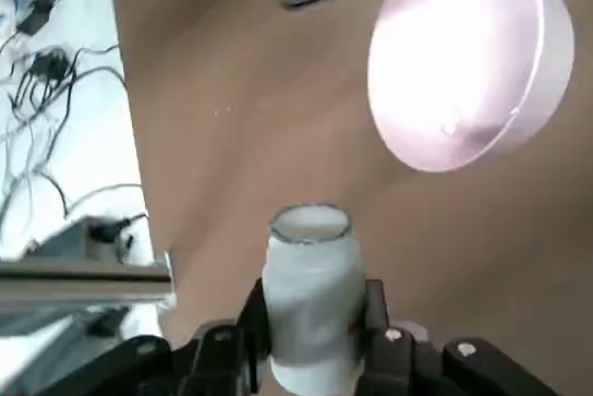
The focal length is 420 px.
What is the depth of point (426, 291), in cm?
39.9
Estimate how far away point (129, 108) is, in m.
0.73
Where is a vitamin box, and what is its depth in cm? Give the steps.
Position in the image: (312, 299)
Opposite edges: (264, 301), (362, 301)
Apparent size = 362 − 264 = 98 px
Physical size ≈ 3.0 cm
Distance from the camera = focal length × physical size / apparent size = 420 × 3.0 / 98 = 12.9 cm
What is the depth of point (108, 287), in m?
0.48
